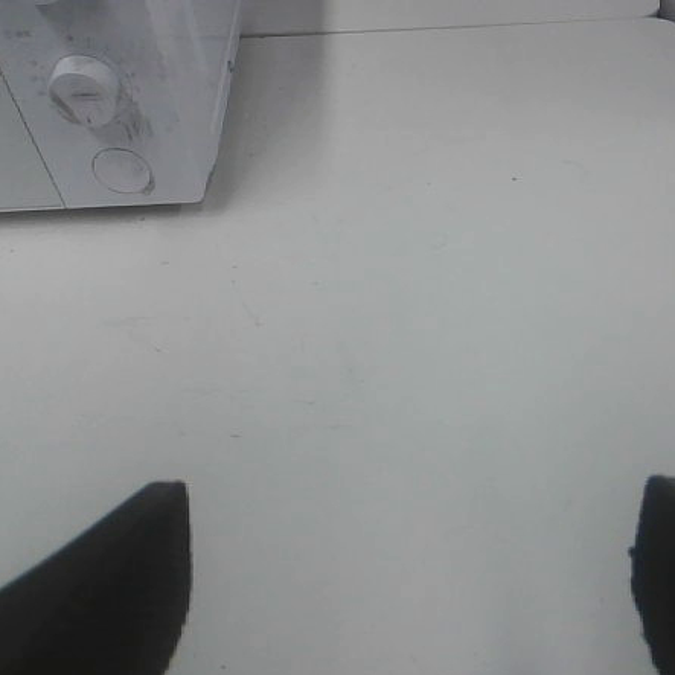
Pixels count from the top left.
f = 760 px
Operator: the depth at the round button near (119, 168)?
Robot: About 489 mm from the camera.
Operator: the depth at the microwave?
Robot: About 434 mm from the camera.
Operator: The round button near (119, 168) — how wide is it in reality?
Robot: roughly 35 mm
